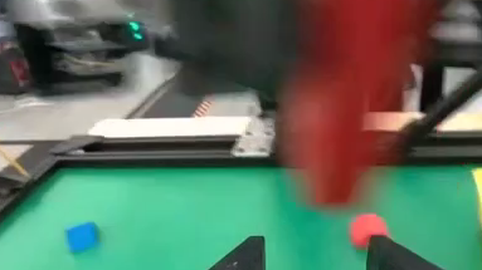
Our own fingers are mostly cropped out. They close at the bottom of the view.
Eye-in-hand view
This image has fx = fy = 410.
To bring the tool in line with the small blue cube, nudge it left.
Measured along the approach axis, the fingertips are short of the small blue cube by 31.6 cm.
